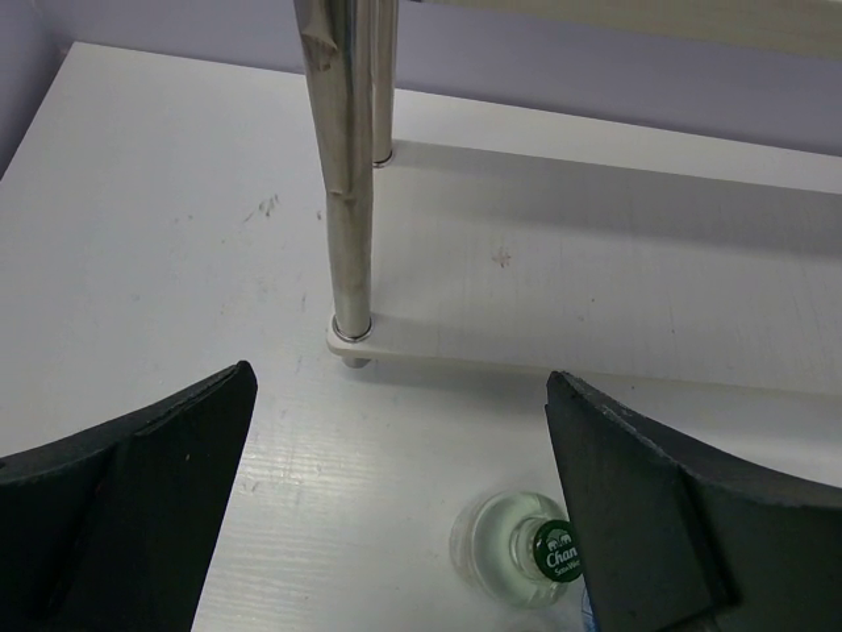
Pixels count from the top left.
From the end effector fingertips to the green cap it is 14.0 cm.
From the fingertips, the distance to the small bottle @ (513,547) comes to 15.7 cm.
